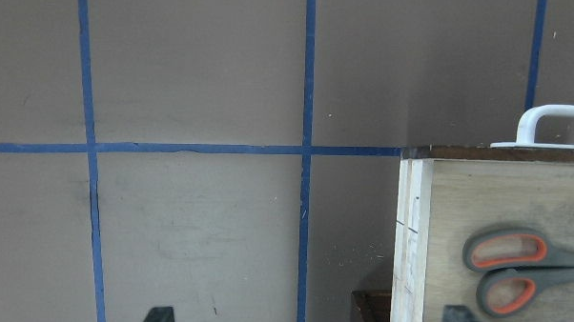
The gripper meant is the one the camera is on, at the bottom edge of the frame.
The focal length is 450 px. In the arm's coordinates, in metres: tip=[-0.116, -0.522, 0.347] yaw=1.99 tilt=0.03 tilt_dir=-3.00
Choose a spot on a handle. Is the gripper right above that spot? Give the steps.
Handle: at (526, 130)
Spot straight below the gripper: (291, 183)
Offset right in the picture ≈ 0.227 m
Offset up in the picture ≈ 0.057 m
Picture right, in the arm's axes = (cos(yaw), sin(yaw)) = (cos(1.99), sin(1.99)) = (-0.407, 0.913)
Picture up, in the arm's axes = (-sin(yaw), cos(yaw)) = (-0.913, -0.407)
Move = offset right × picture right + offset up × picture up = 0.227 × (-0.407, 0.913) + 0.057 × (-0.913, -0.407) = (-0.144, 0.184) m
Goal = tip + move = (-0.116, -0.522) + (-0.144, 0.184) = (-0.260, -0.338) m
Length of the move = √((-0.144)² + 0.184²) = 0.234 m
Lined up (within 0.02 m)? 0.234 ≥ 0.02, so no
